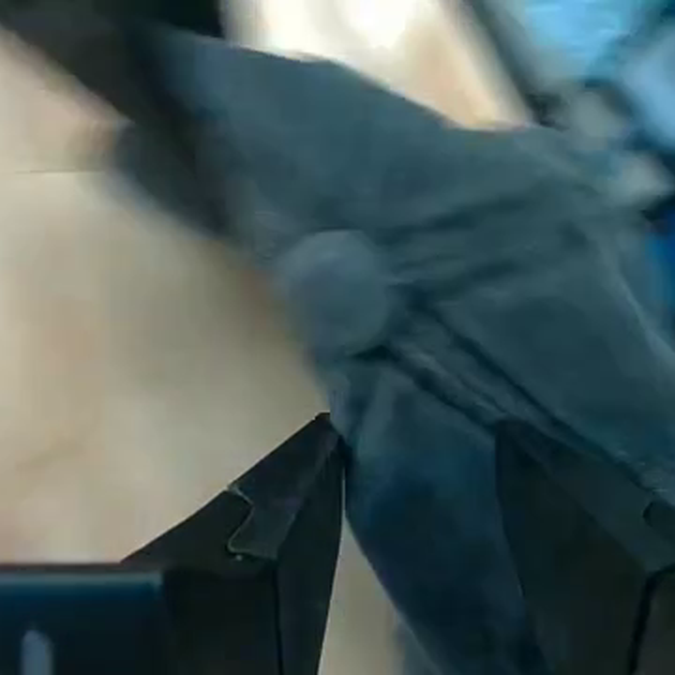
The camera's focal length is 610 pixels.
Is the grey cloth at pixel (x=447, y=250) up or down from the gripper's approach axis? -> Up.
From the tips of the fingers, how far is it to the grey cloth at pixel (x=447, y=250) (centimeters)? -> 3.5 centimeters.
